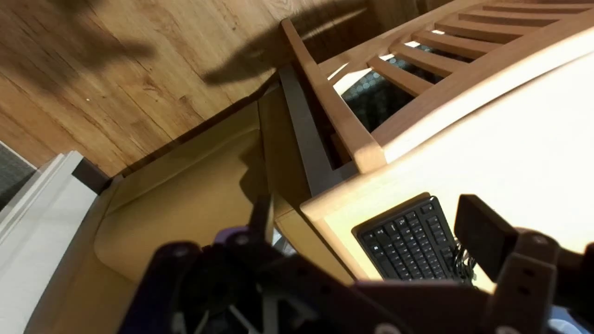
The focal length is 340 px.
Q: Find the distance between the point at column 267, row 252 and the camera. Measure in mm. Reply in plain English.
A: The depth of the point at column 267, row 252 is 107 millimeters.
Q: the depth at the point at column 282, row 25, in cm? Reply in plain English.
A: The camera sees the point at column 282, row 25 at a depth of 109.6 centimeters.
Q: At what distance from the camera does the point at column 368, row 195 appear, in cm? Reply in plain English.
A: From the viewpoint of this photo, the point at column 368, row 195 is 53.5 centimeters away.
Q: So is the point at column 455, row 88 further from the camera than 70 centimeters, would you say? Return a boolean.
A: false
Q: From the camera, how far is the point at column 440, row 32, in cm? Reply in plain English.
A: In this image, the depth of the point at column 440, row 32 is roughly 59.0 centimeters.
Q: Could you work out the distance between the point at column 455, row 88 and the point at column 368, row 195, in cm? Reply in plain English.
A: The segment joining the point at column 455, row 88 and the point at column 368, row 195 has a length of 22.2 centimeters.
